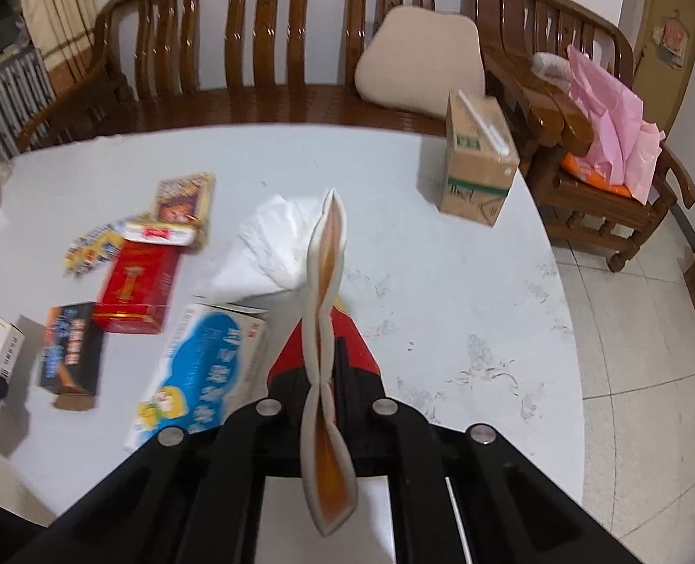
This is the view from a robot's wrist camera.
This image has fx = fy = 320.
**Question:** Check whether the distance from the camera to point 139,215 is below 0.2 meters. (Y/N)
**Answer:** N.

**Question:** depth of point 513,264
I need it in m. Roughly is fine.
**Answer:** 0.25 meters.

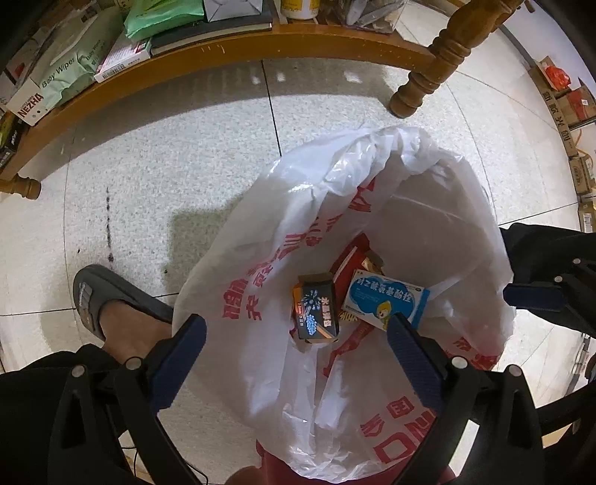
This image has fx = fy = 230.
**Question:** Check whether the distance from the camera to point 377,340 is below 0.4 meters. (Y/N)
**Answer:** Y.

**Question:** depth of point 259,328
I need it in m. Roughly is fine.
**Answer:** 0.20 meters.

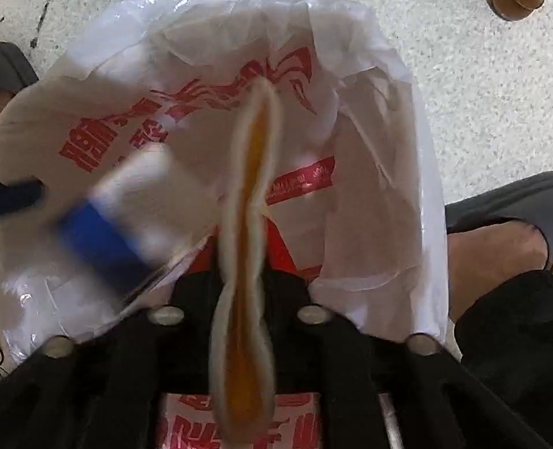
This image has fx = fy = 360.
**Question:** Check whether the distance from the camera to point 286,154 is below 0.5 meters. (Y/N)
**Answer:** Y.

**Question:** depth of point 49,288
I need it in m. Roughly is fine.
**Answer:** 0.18 meters.

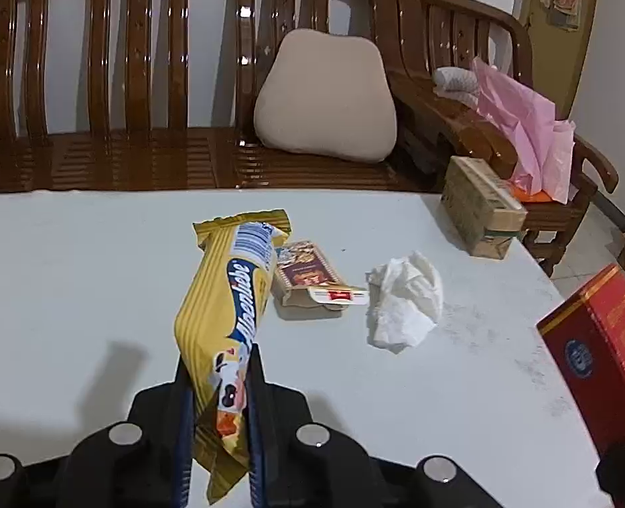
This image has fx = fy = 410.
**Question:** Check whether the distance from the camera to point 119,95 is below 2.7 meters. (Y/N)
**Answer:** Y.

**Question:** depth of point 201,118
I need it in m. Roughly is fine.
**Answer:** 1.31 meters.

